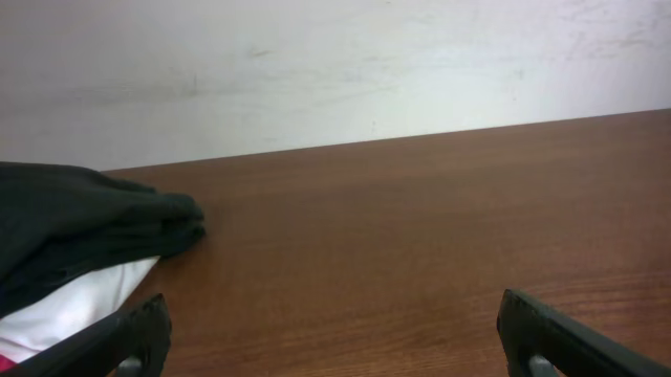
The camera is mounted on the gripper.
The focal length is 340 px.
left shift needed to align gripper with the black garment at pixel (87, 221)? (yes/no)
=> Yes.
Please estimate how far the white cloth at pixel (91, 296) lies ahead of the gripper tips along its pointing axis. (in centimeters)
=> 14.4 cm.
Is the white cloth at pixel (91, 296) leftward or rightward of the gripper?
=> Left.
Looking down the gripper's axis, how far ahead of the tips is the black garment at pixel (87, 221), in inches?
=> 6.6 in.
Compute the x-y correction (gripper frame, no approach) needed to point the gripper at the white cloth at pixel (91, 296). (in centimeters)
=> 20.6 cm left, then 13.5 cm down.
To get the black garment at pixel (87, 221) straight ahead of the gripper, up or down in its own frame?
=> Down.
